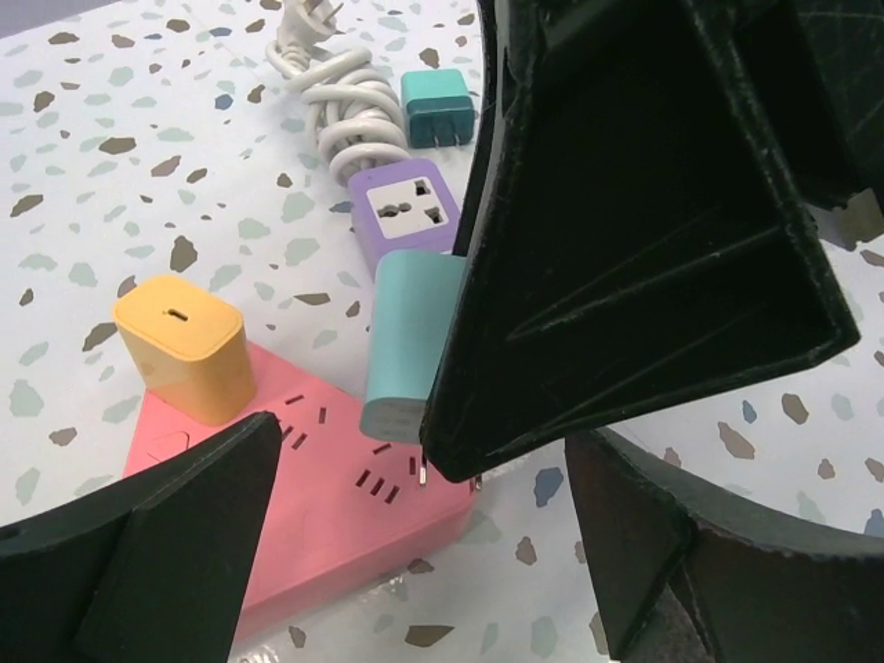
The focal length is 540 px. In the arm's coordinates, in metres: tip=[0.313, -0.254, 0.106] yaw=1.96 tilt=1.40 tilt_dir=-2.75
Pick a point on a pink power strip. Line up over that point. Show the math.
Pink power strip: at (351, 517)
Spot straight below the gripper: (421, 424)
Gap right in the picture: about -0.025 m
Gap up in the picture: about -0.011 m
Picture right, in the arm's axes = (cos(yaw), sin(yaw)) = (cos(1.96), sin(1.96)) = (-0.379, 0.925)
Picture up, in the arm's axes = (-sin(yaw), cos(yaw)) = (-0.925, -0.379)
Move = gap right * picture right + gap up * picture up = -0.025 * (-0.379, 0.925) + (-0.011) * (-0.925, -0.379) = (0.020, -0.019) m
New position = tip + move = (0.313, -0.254) + (0.020, -0.019) = (0.333, -0.273) m
Length of the move = sqrt(0.020^2 + (-0.019)^2) = 0.028 m
Lined up to begin with (within 0.02 m)? 0.028 >= 0.02, so no
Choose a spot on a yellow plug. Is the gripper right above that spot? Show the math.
Yellow plug: at (183, 334)
Spot straight below the gripper: (421, 424)
Gap right in the picture: about -0.082 m
Gap up in the picture: about 0.038 m
Picture right, in the arm's axes = (cos(yaw), sin(yaw)) = (cos(1.96), sin(1.96)) = (-0.379, 0.925)
Picture up, in the arm's axes = (-sin(yaw), cos(yaw)) = (-0.925, -0.379)
Move = gap right * picture right + gap up * picture up = -0.082 * (-0.379, 0.925) + 0.038 * (-0.925, -0.379) = (-0.004, -0.090) m
New position = tip + move = (0.313, -0.254) + (-0.004, -0.090) = (0.309, -0.344) m
Length of the move = sqrt((-0.004)^2 + (-0.090)^2) = 0.090 m
Lined up (within 0.02 m)? 0.090 >= 0.02, so no
